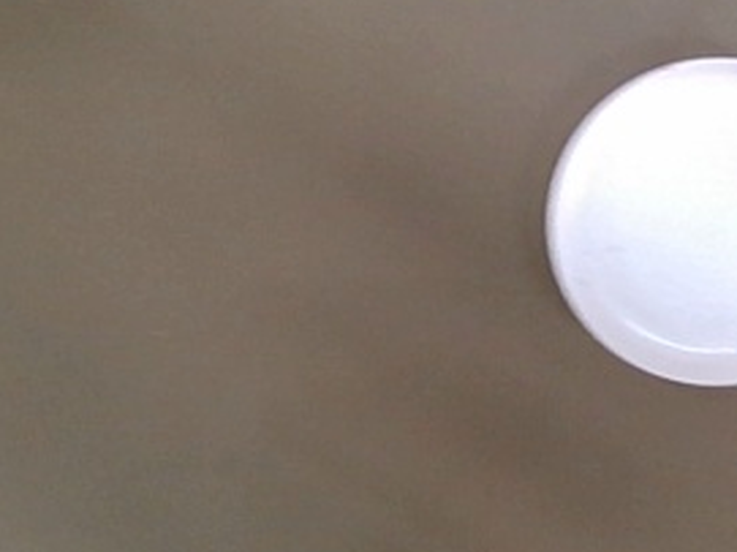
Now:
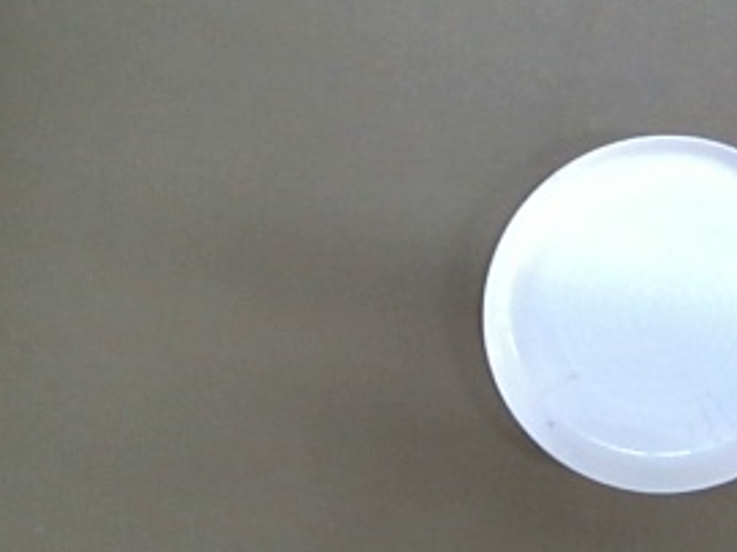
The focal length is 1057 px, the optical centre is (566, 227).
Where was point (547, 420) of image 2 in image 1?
[581, 279]
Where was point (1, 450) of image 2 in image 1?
[97, 133]
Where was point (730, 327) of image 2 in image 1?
out of view
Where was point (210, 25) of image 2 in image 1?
out of view
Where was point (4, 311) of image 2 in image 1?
[139, 12]
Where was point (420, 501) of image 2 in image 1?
[445, 308]
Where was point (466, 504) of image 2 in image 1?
[484, 324]
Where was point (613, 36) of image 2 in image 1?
out of view
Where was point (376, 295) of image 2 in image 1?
[472, 115]
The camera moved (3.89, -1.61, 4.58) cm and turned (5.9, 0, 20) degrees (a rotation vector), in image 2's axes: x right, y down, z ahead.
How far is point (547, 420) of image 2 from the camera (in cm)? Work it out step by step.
In image 1: (581, 279)
Lens distortion: small
Without the rotation = (581, 279) rotated by (-5.9, 0, -20) degrees = (617, 378)
Parallax in x = 617 - 547 = 70 px
Pixels from centre = 617 - 566 = 51 px
Depth = (focal length * move right - pixels from centre * move ahead) / parallax = (1057 * 3.89 - 51 * 4.58) / 70 = (4111.73 - 233.58) / 70 = 3878.15 / 70 = 55.4 cm
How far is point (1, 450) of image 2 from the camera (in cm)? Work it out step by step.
In image 1: (97, 133)
Lens distortion: small
Without the rotation = (97, 133) rotated by (-5.9, 0, -20) degrees = (110, 406)
Parallax in x = 110 - 1 = 109 px
Pixels from centre = 110 - 566 = -456 px
Depth = (focal length * move right - pixels from centre * move ahead) / parallax = (1057 * 3.89 - (-456) * 4.58) / 109 = (4111.73 - (-2088.48)) / 109 = 6200.21 / 109 = 56.9 cm
